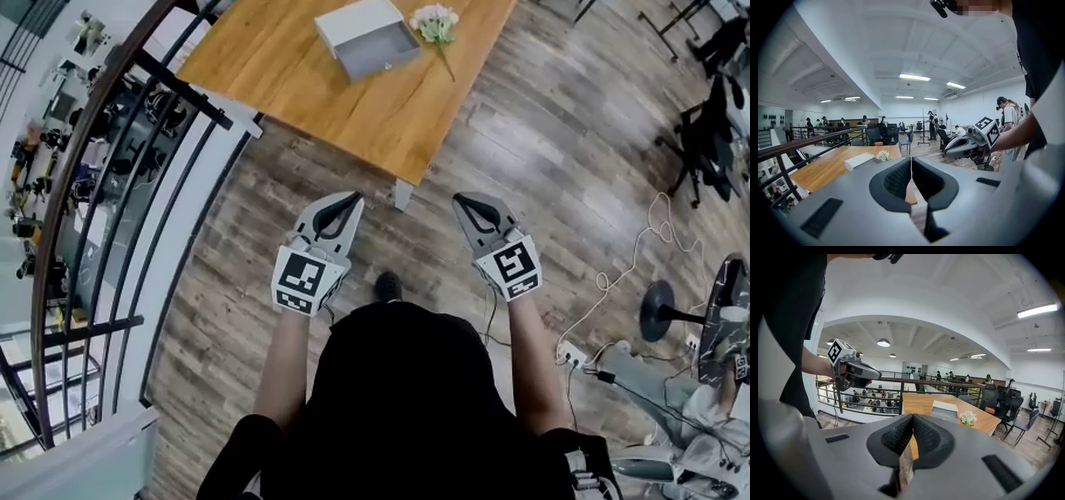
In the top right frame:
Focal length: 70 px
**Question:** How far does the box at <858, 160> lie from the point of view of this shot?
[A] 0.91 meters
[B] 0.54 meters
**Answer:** B

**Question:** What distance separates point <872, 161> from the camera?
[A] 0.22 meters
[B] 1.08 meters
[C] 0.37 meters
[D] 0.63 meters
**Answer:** D

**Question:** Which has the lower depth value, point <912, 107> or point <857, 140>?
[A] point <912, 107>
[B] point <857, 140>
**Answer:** B

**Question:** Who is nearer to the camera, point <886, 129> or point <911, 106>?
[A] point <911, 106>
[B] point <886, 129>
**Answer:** B

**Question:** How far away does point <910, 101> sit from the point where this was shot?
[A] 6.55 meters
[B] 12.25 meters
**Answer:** A

